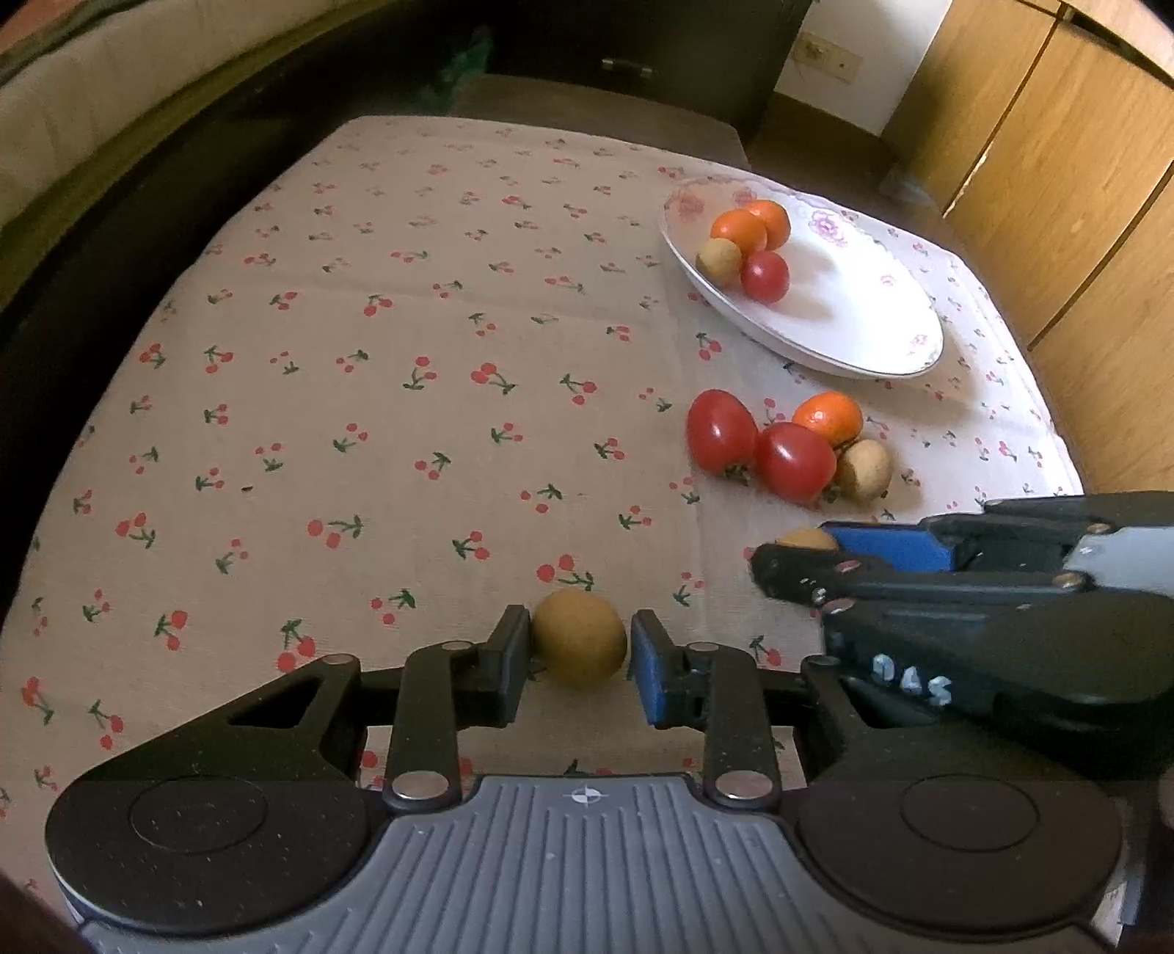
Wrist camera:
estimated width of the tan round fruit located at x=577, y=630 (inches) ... 1.0
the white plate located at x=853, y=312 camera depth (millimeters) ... 307
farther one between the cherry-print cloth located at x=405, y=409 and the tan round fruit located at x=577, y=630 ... cherry-print cloth
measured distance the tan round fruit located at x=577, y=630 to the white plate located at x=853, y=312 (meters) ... 0.282
